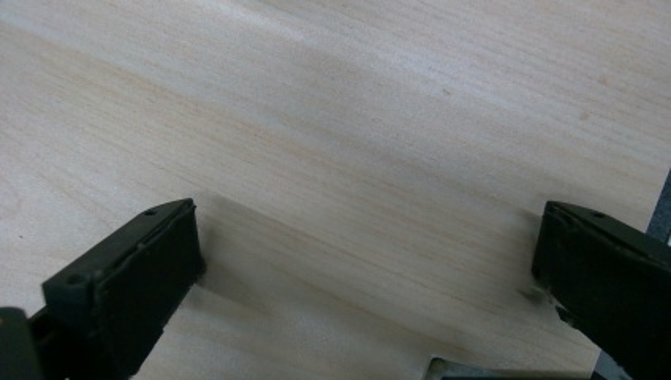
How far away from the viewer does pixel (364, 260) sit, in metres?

0.096m.

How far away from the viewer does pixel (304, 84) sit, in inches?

3.9in.

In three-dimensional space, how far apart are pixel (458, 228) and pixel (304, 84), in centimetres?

5.9cm.

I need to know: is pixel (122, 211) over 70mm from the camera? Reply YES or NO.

YES.

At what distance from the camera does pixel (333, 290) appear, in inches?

3.8in.

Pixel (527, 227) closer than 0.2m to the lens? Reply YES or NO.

YES.

